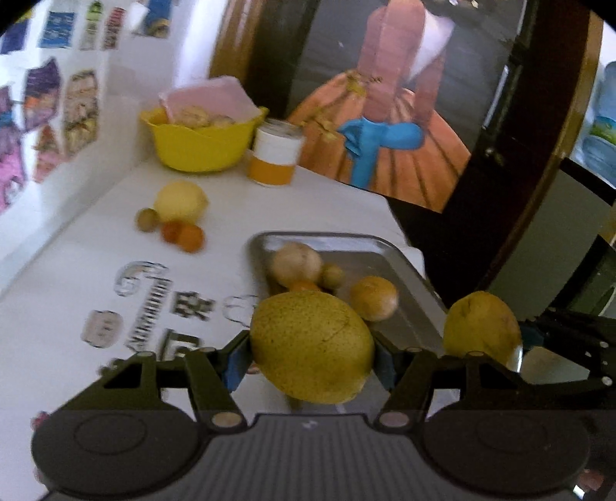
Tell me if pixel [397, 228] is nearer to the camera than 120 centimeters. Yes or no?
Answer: yes
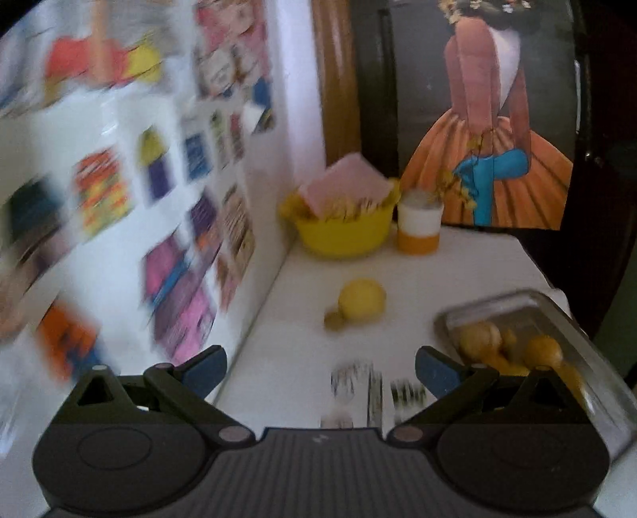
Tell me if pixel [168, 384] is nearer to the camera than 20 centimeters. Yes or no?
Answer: yes
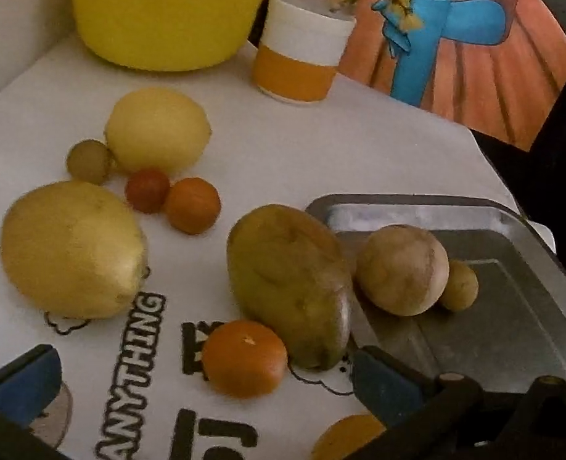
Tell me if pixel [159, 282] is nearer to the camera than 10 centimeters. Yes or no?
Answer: no
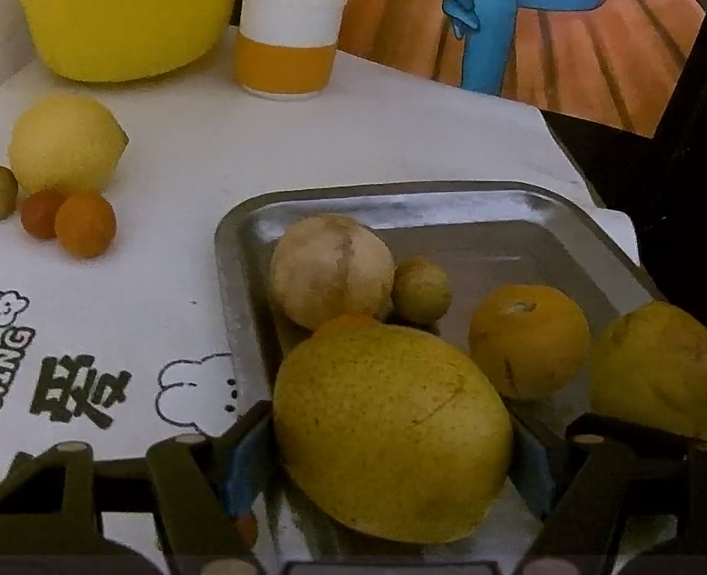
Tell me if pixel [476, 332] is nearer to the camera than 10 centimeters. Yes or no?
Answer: no
